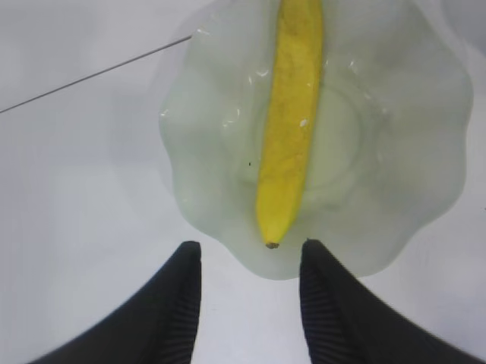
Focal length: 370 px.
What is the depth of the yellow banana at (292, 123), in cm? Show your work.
Real size ≈ 3.7 cm
Opposite edges: (267, 120), (313, 126)
Size in pixels = √((313 - 267)² + (126 - 120)²) = 46 px
Depth = focal length · real size / size in pixels = 370 · 3.7 / 46 = 29.8 cm
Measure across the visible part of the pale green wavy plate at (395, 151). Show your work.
Real size ≈ 21.3 cm
Opposite edges: (162, 139), (465, 139)
Size in pixels = 465 - 162 = 303 px
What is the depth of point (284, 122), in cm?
28.6
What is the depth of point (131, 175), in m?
0.34
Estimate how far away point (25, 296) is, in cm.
35.8
